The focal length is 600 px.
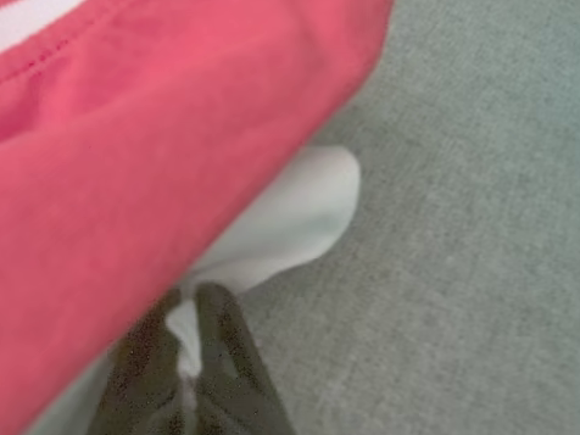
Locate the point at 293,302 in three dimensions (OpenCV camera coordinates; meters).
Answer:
(0.000, 0.016, 0.110)

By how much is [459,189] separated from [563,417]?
5.4cm

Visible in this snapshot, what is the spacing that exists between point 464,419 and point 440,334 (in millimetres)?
17

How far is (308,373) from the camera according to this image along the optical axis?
102 millimetres

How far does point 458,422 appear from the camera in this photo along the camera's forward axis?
10.8cm

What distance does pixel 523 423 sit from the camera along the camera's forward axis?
11.3 cm

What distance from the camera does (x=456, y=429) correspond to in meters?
0.107

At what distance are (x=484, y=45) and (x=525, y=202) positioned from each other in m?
0.064

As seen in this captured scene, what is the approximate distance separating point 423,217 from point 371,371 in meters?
0.043

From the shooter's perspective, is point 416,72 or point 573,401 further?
point 416,72

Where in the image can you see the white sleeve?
[294, 210]

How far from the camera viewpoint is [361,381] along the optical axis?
0.344ft

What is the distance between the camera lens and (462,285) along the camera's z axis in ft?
0.422

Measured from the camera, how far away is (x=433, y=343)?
0.116 metres

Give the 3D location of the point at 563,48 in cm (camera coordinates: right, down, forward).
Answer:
(8.5, -5.3, 20.7)

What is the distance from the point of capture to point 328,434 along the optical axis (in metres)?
0.096
